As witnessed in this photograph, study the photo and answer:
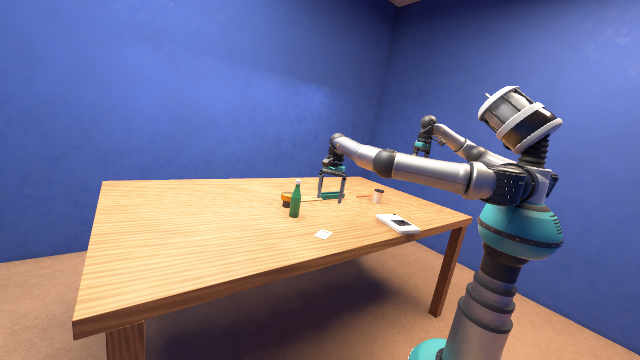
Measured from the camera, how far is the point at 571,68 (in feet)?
6.331

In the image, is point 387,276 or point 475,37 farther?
point 475,37

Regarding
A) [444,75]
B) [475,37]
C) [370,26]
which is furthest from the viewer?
[370,26]

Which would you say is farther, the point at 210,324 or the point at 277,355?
the point at 210,324

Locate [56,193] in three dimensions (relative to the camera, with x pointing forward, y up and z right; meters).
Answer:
(1.728, -0.092, -1.796)

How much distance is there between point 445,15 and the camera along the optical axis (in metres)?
2.670

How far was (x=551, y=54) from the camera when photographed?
2018mm

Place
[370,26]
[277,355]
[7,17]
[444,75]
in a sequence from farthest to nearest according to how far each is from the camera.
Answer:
[370,26]
[444,75]
[7,17]
[277,355]

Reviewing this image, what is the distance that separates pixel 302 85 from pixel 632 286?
299.6cm

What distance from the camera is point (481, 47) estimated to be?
7.903 feet

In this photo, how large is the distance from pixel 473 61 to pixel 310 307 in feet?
8.701

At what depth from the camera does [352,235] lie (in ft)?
3.624

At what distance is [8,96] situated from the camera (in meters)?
1.494

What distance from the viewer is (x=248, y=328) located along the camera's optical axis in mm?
1446

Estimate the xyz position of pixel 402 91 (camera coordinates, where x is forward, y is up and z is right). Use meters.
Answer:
(3.097, 1.081, 1.008)

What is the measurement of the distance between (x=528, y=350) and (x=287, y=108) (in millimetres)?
2634

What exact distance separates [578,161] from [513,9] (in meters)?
1.403

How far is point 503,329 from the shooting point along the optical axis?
0.787 metres

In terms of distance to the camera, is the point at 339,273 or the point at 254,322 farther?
the point at 339,273

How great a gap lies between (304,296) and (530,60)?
8.634 feet

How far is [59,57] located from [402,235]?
2281 millimetres

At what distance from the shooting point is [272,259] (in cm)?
82.8

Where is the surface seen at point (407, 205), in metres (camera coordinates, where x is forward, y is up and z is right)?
(1.708, -0.172, 0.590)
